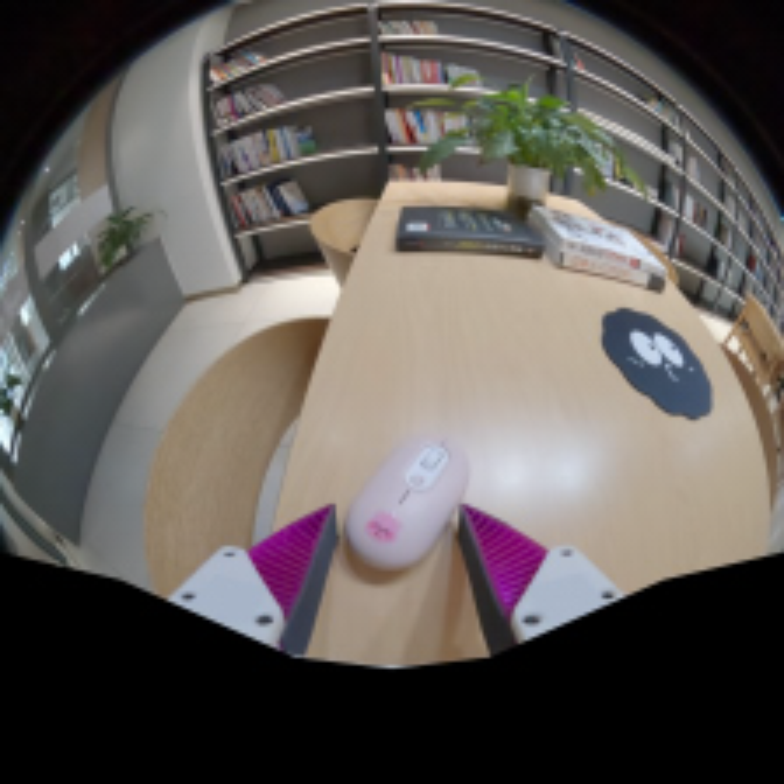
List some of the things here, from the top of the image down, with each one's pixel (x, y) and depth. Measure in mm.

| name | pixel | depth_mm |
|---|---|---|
| white book | [295, 201] | 1703 |
| black book | [421, 229] | 454 |
| wooden chair | [337, 229] | 792 |
| white book | [565, 232] | 410 |
| white book | [575, 260] | 407 |

